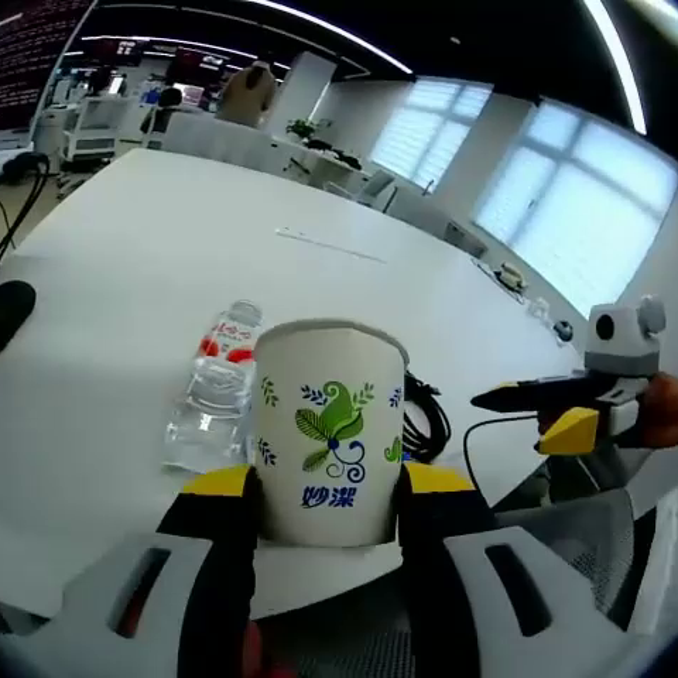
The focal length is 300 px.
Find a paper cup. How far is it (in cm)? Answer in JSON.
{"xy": [329, 375], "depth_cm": 9.6}
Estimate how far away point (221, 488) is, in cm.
8.7
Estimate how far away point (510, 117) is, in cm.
206.5
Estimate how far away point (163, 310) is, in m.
0.281
